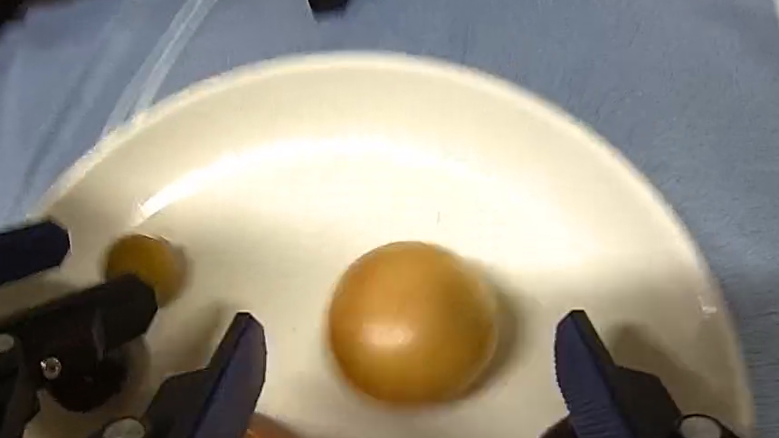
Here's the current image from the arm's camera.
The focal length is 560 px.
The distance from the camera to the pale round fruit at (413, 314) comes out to 13.4cm.
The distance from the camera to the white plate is 19.7cm.
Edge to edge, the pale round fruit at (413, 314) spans 4.4cm.
